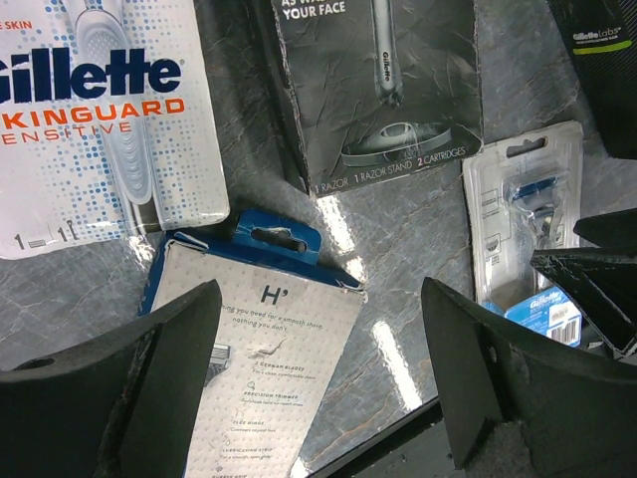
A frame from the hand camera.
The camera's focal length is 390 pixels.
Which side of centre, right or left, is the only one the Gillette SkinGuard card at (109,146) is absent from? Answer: right
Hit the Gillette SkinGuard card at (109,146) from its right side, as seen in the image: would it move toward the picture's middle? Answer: no
